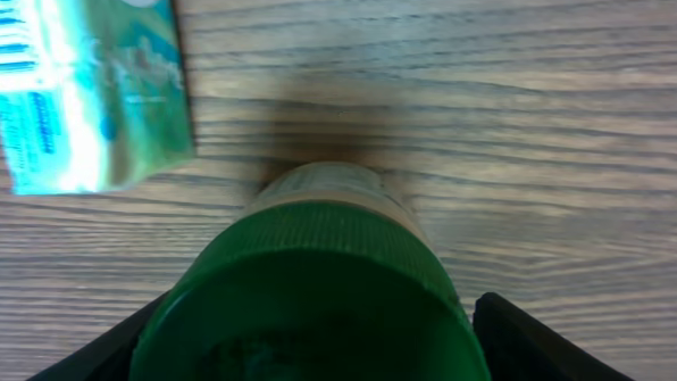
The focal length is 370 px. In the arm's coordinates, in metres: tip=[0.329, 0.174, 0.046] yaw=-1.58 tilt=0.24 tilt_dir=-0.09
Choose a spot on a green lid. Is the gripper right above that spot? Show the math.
Green lid: pixel (314, 297)
Spot straight below the gripper: (342, 235)
Gap right in the image ≈ -0.005 m
Gap up in the image ≈ 0.020 m (measured in the arm's xy plane; from this camera angle, the point appears below the landing spot)
Image right, in the arm's axes = (cos(yaw), sin(yaw)) = (cos(-1.58), sin(-1.58)) = (-0.009, -1.000)
Image up, in the arm's axes = (-sin(yaw), cos(yaw)) = (1.000, -0.009)
Move = gap right × image right + gap up × image up = -0.005 × (-0.009, -1.000) + 0.020 × (1.000, -0.009) = (0.020, 0.005) m
New position = tip + move = (0.329, 0.174) + (0.020, 0.005) = (0.349, 0.179) m
Distance to move = √(0.020² + 0.005²) = 0.021 m
Lined up (within 0.02 m)? 0.021 ≥ 0.02, so no
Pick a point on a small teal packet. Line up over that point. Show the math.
Small teal packet: pixel (83, 58)
Spot straight below the gripper: (342, 235)
Gap right in the image ≈ -0.064 m
Gap up in the image ≈ 0.062 m
Image right, in the arm's axes = (cos(yaw), sin(yaw)) = (cos(-1.58), sin(-1.58)) = (-0.009, -1.000)
Image up, in the arm's axes = (-sin(yaw), cos(yaw)) = (1.000, -0.009)
Move = gap right × image right + gap up × image up = -0.064 × (-0.009, -1.000) + 0.062 × (1.000, -0.009) = (0.063, 0.063) m
New position = tip + move = (0.329, 0.174) + (0.063, 0.063) = (0.392, 0.237) m
Distance to move = √(0.063² + 0.063²) = 0.089 m
Already lined up (within 0.02 m)? 0.089 ≥ 0.02, so no
